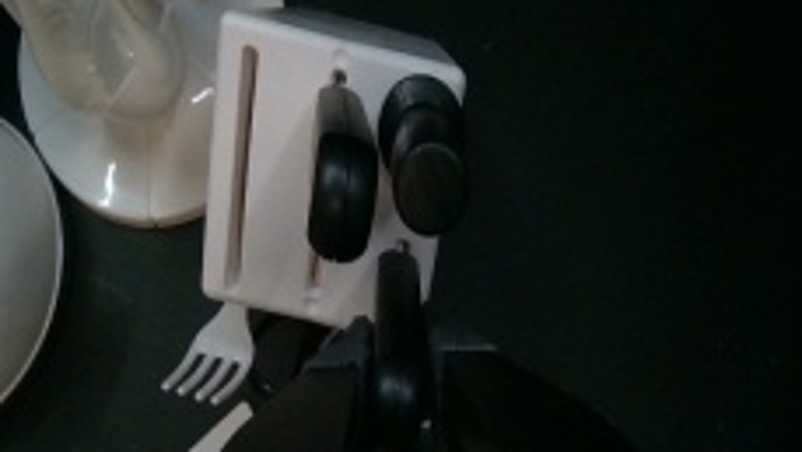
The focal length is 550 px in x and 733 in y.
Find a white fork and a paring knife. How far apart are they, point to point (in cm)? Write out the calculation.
White fork: pixel (218, 362), depth ≈ 18.4 cm
Paring knife: pixel (390, 348), depth ≈ 12.0 cm
Offset across the image ≈ 5.5 cm
Depth offset = 18.4 - 12.0 = 6.4 cm
Total distance = sqrt(offset across the image^2 + depth offset^2) = sqrt(5.5^2 + 6.4^2) = 8.4 cm
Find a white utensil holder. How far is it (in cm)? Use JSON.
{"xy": [117, 173], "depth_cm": 25.9}
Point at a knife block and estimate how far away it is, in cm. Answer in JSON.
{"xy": [281, 75], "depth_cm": 14.6}
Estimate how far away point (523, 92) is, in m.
0.282
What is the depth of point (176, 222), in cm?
26.3
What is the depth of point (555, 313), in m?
0.264
